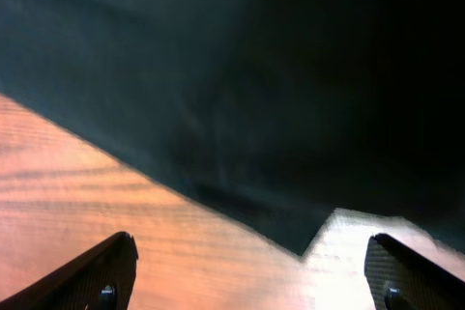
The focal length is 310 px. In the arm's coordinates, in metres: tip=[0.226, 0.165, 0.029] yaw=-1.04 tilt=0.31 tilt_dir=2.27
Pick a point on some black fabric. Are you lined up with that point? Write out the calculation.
Black fabric: at (305, 88)
Spot straight below the gripper: (279, 179)
Gap right in the picture ≈ 0.007 m
Gap up in the picture ≈ 0.040 m
Picture right, in the arm's axes = (cos(yaw), sin(yaw)) = (cos(-1.04), sin(-1.04)) = (0.506, -0.862)
Picture up, in the arm's axes = (-sin(yaw), cos(yaw)) = (0.862, 0.506)
Move = gap right · picture right + gap up · picture up = 0.007 · (0.506, -0.862) + 0.040 · (0.862, 0.506) = (0.038, 0.014) m
Goal = tip + move = (0.226, 0.165) + (0.038, 0.014) = (0.264, 0.179) m
Length of the move = √(0.038² + 0.014²) = 0.040 m
Lined up (within 0.02 m)? 0.040 ≥ 0.02, so no
